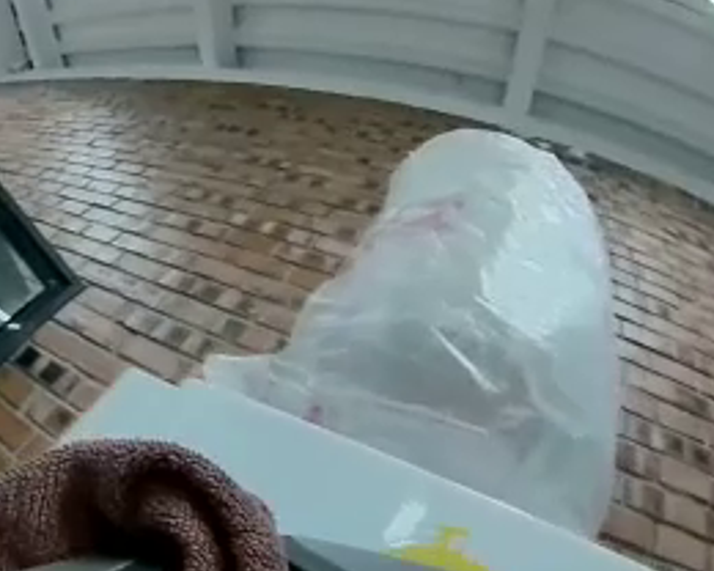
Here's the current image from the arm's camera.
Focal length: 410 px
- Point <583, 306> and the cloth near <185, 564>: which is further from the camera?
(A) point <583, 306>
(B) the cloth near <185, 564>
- A
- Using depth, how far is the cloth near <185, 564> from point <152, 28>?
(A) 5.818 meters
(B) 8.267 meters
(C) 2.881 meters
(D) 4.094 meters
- C
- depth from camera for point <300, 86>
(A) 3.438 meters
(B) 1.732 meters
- B
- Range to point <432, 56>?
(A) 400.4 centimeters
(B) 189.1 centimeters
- B
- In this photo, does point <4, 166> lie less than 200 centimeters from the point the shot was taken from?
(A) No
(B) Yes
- B
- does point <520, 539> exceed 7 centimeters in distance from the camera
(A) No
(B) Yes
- B
